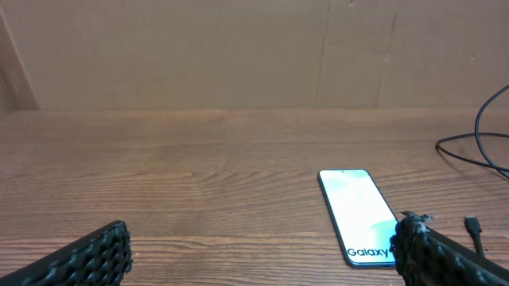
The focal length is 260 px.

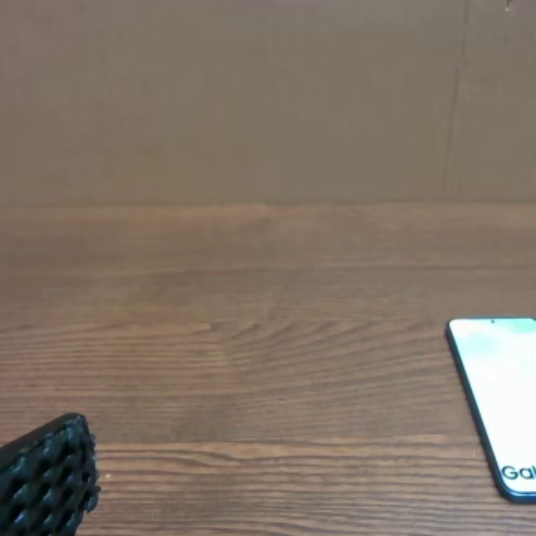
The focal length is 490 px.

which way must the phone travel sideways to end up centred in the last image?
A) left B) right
A) left
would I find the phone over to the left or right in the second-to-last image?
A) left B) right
B) right
